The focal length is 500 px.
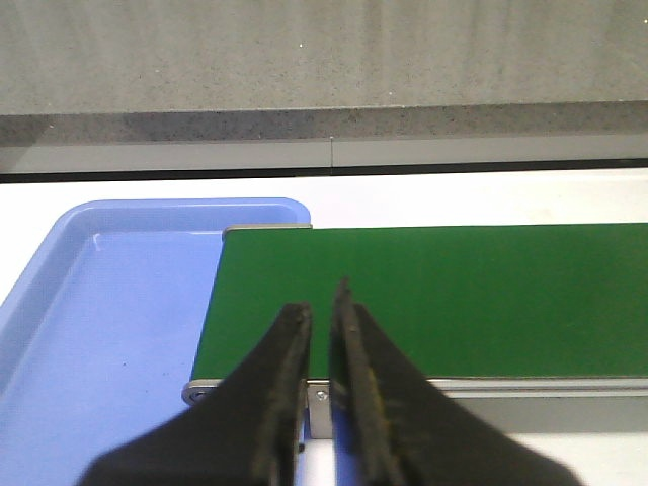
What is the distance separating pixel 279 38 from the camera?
732mm

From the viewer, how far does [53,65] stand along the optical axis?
0.665 meters

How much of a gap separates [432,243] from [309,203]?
0.645 feet

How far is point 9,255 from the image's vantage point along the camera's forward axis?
0.514 metres

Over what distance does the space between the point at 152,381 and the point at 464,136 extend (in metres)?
0.421

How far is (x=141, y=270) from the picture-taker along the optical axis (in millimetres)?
494

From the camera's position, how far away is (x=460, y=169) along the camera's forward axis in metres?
0.618

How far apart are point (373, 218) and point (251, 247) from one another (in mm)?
181

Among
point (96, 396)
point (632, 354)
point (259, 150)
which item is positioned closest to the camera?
point (632, 354)

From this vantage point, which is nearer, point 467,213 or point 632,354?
point 632,354

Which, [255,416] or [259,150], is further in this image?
[259,150]

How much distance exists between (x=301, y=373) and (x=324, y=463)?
291mm

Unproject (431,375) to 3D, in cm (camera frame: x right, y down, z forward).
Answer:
(7.1, 10.2, 33.0)

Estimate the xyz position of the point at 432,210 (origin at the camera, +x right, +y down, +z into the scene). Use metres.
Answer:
(0.123, -0.012, 0.565)

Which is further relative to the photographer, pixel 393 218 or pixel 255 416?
pixel 393 218

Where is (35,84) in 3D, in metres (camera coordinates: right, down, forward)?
(-0.358, -0.168, 0.620)

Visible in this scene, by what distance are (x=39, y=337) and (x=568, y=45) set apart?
714 millimetres

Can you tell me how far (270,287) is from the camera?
389 millimetres

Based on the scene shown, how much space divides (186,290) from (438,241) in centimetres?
23.9

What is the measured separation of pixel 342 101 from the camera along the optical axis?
569 millimetres

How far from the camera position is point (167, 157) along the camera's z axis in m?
0.608

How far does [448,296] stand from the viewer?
381mm

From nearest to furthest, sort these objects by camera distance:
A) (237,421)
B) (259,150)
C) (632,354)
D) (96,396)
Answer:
1. (237,421)
2. (632,354)
3. (96,396)
4. (259,150)
